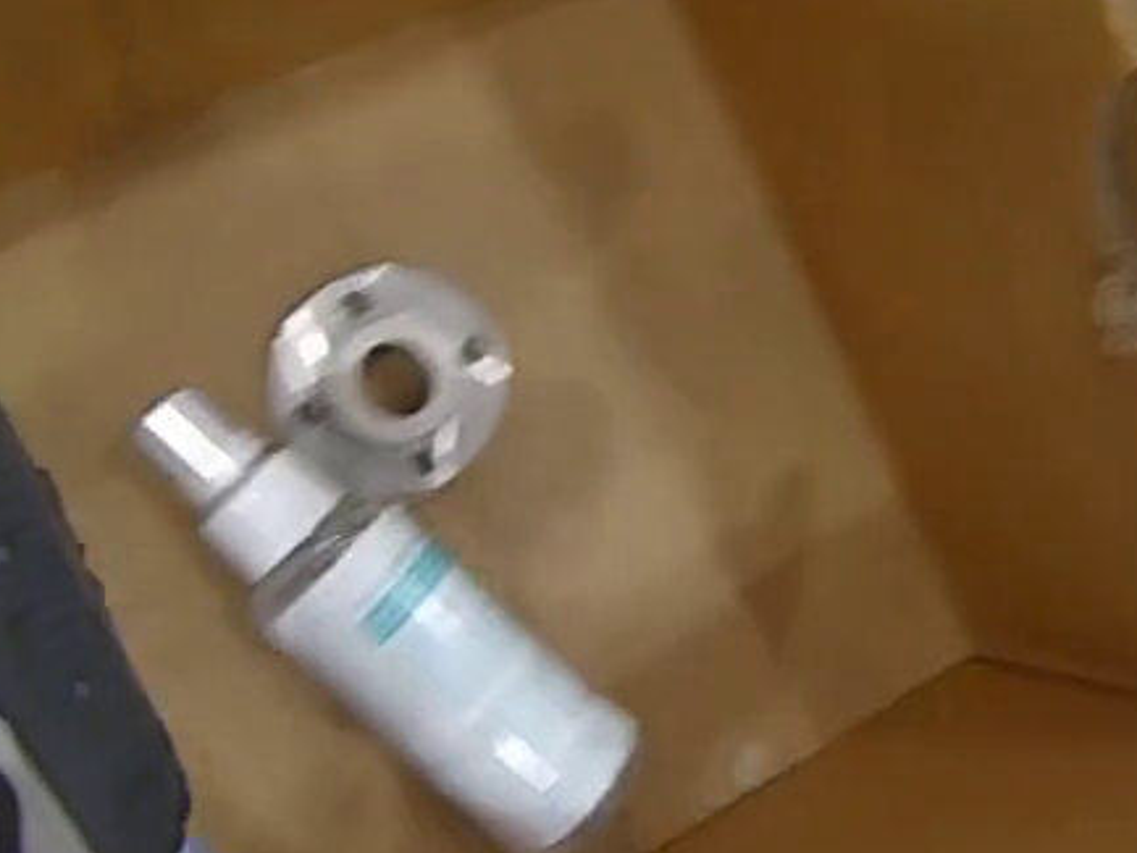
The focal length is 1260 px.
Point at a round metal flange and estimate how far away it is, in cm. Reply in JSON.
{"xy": [392, 374], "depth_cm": 29.4}
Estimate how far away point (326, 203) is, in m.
0.311
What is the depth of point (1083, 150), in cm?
23.0
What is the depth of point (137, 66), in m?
0.255
